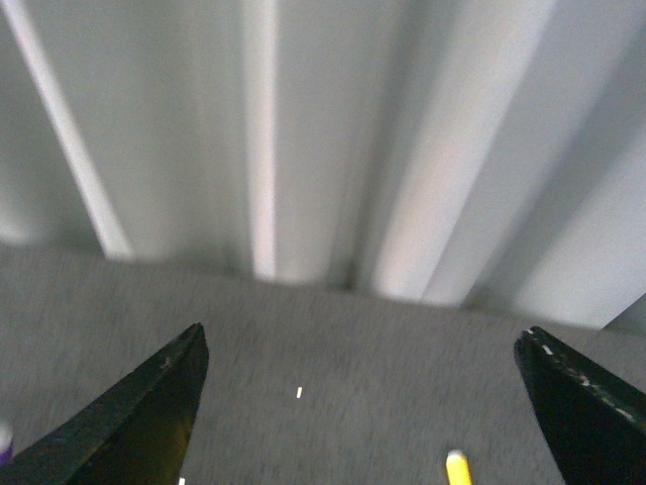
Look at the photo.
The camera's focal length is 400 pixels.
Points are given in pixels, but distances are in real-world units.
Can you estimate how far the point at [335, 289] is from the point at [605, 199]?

27.0 centimetres

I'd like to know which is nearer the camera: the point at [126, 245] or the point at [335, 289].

The point at [126, 245]

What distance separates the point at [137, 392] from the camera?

7.3 centimetres

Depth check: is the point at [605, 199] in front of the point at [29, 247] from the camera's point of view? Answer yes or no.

Yes

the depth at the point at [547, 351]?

8.6 centimetres

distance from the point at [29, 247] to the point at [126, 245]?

13.0 centimetres

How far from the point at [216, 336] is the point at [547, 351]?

38.2 centimetres

